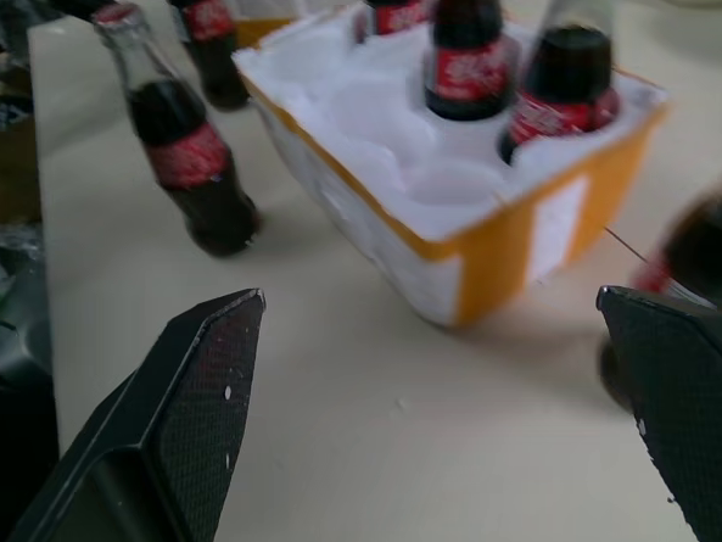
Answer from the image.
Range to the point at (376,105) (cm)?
Roughly 33.2 centimetres

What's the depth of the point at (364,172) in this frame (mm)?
Roughly 262 millimetres

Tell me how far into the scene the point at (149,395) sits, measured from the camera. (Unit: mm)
Roughly 62 millimetres

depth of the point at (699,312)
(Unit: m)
Roughly 0.074 metres

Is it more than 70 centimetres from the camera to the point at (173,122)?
No

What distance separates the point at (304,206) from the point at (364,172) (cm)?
Roughly 13.8 centimetres

